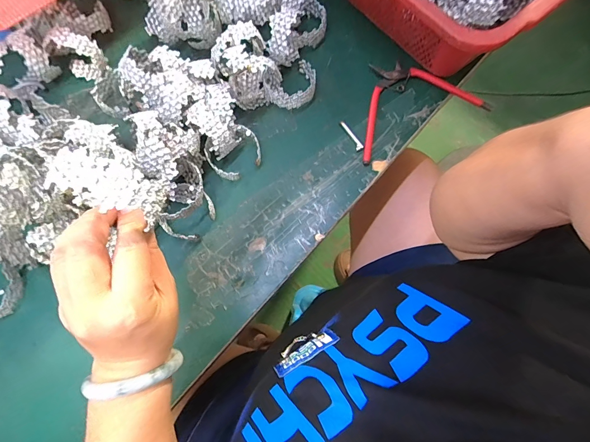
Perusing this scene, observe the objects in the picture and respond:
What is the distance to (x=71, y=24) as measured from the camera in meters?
0.41

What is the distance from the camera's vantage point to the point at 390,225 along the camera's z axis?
49.2 centimetres

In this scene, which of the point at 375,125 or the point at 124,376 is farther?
the point at 375,125

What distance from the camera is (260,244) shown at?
0.37 meters

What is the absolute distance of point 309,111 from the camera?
409 millimetres

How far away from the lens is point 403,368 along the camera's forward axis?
0.675ft

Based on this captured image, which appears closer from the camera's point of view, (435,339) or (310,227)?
(435,339)

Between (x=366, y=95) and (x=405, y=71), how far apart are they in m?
0.06

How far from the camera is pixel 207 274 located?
0.36 metres

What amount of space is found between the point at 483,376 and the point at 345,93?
336 millimetres

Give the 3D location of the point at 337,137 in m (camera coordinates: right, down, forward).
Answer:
(0.051, -0.101, 0.398)

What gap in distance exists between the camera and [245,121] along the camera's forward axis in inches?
16.09

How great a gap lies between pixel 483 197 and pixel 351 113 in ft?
0.81

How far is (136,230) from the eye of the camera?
21.3 cm

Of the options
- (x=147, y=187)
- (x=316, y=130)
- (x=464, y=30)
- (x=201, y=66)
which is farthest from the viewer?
(x=316, y=130)

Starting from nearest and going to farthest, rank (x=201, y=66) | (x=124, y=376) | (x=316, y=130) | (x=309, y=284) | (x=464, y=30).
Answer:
(x=124, y=376) → (x=464, y=30) → (x=201, y=66) → (x=316, y=130) → (x=309, y=284)

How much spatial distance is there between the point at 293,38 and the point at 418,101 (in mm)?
173

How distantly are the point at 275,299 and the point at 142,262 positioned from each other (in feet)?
2.94

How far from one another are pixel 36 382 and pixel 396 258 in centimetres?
46.7

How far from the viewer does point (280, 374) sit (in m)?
0.24

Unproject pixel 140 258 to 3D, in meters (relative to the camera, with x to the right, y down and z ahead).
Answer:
(-0.096, 0.023, 0.205)

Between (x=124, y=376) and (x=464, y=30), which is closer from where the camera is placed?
(x=124, y=376)

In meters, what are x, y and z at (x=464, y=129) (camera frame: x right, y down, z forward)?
(0.598, -0.322, 1.168)
